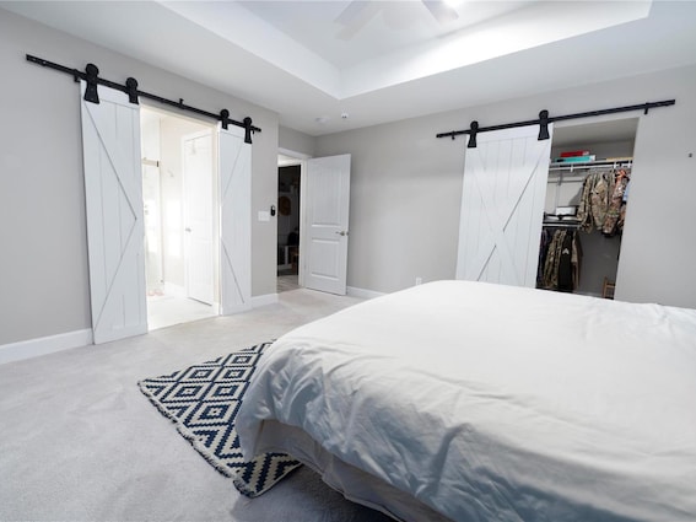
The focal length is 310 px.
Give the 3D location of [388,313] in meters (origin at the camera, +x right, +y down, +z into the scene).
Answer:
(0.18, 0.24, 1.41)

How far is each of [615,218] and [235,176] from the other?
4.49 m

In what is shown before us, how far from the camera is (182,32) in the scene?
2.26m

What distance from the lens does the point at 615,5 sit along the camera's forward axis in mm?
2111

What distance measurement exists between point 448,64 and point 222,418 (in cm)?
322

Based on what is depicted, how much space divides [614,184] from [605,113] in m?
1.25

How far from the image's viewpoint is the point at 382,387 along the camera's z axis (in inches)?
34.8

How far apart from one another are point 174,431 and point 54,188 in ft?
6.86

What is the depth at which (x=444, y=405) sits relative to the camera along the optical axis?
0.80m

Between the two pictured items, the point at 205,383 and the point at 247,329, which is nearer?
the point at 205,383

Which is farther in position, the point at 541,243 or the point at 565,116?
the point at 541,243

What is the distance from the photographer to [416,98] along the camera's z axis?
3377 millimetres

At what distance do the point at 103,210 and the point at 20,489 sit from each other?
2010 millimetres

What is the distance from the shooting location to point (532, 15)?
2377 millimetres

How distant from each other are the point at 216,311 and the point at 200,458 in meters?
2.37

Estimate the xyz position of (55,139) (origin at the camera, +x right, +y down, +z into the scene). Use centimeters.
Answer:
(-220, -91, 227)

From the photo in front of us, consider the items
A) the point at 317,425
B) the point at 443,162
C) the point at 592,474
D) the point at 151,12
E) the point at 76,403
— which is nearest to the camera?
the point at 592,474

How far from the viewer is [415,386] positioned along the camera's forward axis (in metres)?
0.86

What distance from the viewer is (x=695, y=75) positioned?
8.39 feet

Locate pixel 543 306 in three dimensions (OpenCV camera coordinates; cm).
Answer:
(102, 24, 164)

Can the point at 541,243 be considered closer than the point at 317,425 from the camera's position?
No

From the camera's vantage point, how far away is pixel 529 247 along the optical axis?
331 cm

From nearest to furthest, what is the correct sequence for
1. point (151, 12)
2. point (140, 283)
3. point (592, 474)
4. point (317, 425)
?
point (592, 474), point (317, 425), point (151, 12), point (140, 283)
